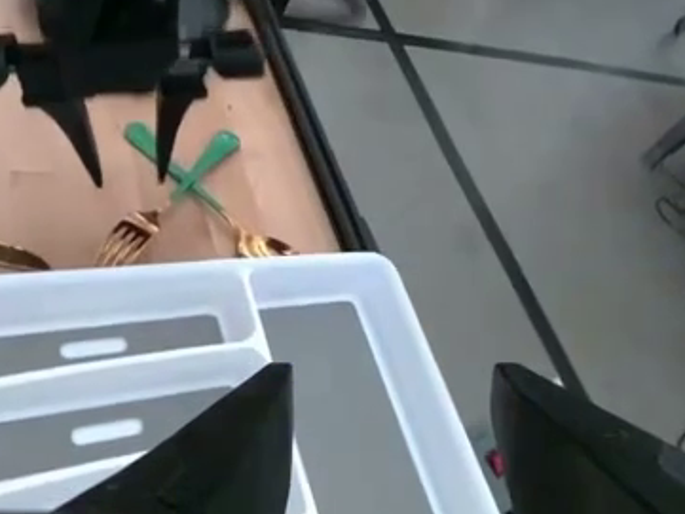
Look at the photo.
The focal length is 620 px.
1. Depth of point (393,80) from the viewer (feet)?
7.5 feet
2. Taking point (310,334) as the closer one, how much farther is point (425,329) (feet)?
3.9 feet
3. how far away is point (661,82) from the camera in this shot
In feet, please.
10.8 feet
